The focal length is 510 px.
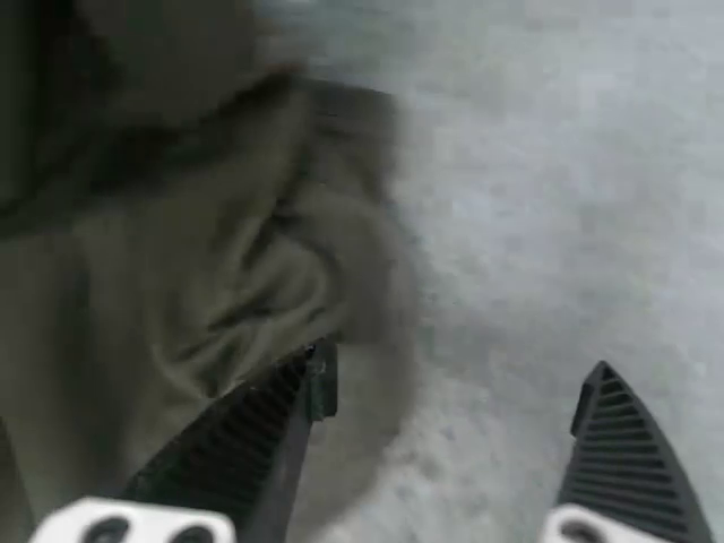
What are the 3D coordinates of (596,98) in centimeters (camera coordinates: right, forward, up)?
(9.1, 20.8, 7.0)

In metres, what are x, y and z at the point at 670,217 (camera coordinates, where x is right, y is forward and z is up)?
(0.126, 0.217, 0.023)

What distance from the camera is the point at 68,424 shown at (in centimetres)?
16.8

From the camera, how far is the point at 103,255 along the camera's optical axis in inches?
6.87

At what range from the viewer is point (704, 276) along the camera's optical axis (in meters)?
0.222

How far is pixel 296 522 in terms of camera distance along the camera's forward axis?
202 mm

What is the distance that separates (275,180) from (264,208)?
0.011 m

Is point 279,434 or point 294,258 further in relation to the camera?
point 294,258

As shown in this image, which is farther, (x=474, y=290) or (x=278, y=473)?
(x=474, y=290)

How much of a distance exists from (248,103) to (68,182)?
6.6 cm

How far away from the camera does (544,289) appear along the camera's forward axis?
0.691 ft

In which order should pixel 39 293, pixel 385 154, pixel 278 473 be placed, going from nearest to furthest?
pixel 278 473 < pixel 39 293 < pixel 385 154

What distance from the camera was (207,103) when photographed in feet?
0.579

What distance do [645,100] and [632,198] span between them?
1.60 inches

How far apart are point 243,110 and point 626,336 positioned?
7.04 inches

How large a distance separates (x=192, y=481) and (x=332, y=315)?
0.342ft

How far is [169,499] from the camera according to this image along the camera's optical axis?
79 millimetres

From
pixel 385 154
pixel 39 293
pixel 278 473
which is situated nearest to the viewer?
pixel 278 473

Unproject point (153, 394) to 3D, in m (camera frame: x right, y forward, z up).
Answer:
(-0.076, 0.176, -0.042)

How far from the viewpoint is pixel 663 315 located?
220 millimetres

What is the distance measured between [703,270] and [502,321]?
0.306ft

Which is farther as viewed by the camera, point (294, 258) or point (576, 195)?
point (576, 195)

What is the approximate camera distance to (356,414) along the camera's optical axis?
0.662 feet
